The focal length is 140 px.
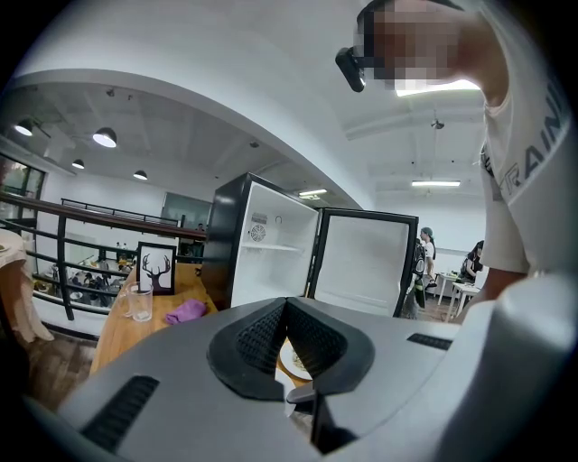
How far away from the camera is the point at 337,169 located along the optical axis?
2283 millimetres

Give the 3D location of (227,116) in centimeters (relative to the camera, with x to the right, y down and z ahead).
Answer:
(-58.7, -114.9, 105.8)

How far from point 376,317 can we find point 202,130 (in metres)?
3.577

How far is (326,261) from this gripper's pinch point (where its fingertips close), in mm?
522

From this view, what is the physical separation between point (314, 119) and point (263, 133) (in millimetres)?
1099

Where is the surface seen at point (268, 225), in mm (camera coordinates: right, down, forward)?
(-91, -35, 705)

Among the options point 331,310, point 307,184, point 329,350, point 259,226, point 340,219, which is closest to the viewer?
point 329,350

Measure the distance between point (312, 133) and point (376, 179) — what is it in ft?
9.861

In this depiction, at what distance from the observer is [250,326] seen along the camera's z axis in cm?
6.7

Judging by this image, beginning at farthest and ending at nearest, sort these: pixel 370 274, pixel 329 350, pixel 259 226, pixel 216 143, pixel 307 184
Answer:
pixel 307 184 > pixel 216 143 > pixel 259 226 > pixel 370 274 > pixel 329 350

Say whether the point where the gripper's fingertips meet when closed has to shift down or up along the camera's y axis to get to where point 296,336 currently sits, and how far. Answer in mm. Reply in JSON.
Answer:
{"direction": "down", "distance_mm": 26}

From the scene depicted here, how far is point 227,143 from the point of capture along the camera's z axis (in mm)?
2672

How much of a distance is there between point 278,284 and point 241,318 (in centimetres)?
66.0

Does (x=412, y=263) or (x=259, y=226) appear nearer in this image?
(x=412, y=263)

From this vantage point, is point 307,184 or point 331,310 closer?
point 331,310

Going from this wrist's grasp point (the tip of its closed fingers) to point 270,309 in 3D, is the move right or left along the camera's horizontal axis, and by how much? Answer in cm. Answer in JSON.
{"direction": "left", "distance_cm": 1.9}

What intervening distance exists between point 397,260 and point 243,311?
0.591 m

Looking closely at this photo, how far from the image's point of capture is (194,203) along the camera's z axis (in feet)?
14.741

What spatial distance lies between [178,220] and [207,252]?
511.2 centimetres

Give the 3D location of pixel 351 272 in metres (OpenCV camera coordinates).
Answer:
(0.279, 0.175, 0.536)

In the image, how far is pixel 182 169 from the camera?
3.655 m

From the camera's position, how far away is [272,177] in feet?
13.921

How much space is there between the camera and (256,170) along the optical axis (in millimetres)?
3930

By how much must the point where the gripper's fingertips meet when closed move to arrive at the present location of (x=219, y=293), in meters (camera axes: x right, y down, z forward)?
(-0.232, 0.153, 0.296)

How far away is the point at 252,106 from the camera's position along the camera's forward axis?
3.632ft

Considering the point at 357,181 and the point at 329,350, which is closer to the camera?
the point at 329,350

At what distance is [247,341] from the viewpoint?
0.063 meters
